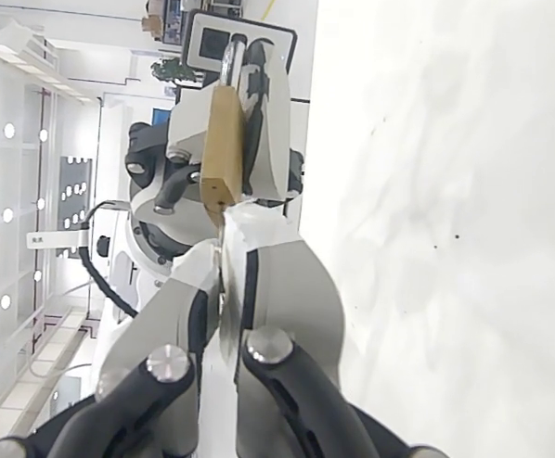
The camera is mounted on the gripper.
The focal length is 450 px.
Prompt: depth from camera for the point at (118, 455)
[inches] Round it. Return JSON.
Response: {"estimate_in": 3}

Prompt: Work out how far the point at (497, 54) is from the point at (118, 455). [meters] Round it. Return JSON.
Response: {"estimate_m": 0.26}

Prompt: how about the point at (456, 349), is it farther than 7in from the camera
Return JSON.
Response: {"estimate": true}

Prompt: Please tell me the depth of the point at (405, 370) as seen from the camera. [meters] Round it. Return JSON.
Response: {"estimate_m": 0.31}

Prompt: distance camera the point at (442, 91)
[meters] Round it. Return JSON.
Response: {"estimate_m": 0.30}

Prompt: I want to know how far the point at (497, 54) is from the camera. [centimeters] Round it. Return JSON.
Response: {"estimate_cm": 25}

